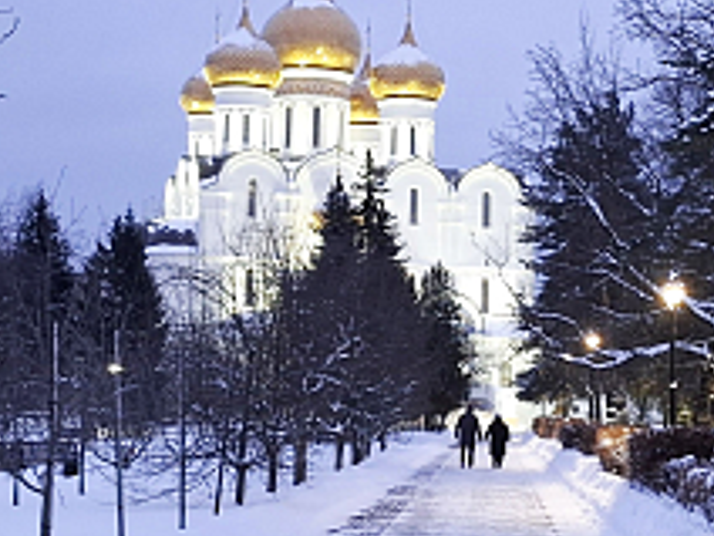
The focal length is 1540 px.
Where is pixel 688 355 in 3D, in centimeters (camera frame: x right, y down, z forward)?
(725, 191, 3307)

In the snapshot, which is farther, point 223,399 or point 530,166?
point 530,166

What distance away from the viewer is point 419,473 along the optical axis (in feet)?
131

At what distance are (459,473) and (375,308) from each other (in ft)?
18.9

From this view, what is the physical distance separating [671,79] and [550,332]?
13170 mm

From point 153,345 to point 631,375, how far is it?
11.3m

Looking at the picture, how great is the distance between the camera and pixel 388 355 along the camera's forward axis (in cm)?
4176

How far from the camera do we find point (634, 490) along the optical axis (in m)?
24.3

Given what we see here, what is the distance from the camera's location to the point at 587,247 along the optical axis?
36339 mm

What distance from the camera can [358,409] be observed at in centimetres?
3933

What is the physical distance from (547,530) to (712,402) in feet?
38.4

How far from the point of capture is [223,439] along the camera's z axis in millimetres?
25388

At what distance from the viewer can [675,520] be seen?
1951 cm

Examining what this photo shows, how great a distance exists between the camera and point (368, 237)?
208 ft

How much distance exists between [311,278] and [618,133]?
811 cm

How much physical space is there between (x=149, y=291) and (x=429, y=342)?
1128cm

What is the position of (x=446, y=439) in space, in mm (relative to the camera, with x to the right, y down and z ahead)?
(4076, 7698, 68843)

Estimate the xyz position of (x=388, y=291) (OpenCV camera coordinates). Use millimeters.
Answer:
(1137, 791, 51760)

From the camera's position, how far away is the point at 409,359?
47384mm
